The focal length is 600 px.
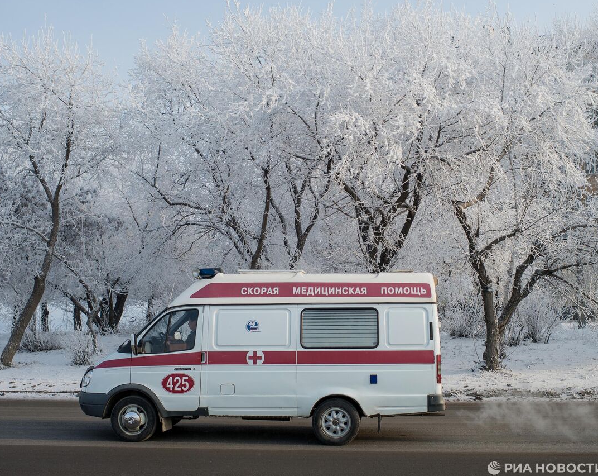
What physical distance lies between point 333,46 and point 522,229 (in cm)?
643

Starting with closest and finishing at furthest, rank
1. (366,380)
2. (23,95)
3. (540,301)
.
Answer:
(366,380), (23,95), (540,301)

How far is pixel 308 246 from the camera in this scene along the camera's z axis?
18.8m

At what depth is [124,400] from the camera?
28.9 feet

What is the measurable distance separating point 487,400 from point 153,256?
13079 mm

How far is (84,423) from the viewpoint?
10309mm

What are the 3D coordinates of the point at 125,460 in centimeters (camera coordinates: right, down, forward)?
(-219, 280, 758)

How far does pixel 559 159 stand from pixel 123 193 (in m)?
13.9

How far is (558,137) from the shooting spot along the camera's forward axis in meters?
14.6

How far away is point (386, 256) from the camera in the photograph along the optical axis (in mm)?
16227

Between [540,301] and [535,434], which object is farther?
[540,301]

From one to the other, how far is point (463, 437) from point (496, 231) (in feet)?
25.5

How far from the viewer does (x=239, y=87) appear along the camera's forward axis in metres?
16.0

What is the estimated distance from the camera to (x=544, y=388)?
13.6 meters

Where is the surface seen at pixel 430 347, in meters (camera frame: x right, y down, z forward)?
(1.88, 1.56, 8.56)

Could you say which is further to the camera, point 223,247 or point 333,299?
point 223,247

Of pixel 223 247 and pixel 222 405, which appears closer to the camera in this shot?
pixel 222 405

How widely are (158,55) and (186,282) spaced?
28.7ft

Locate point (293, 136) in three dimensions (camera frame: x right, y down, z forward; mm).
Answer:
(-151, -2619, 15480)

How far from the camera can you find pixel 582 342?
2106 cm

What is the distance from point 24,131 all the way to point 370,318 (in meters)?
13.7

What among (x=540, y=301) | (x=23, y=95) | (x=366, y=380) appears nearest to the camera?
(x=366, y=380)

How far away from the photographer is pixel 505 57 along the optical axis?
14832 millimetres
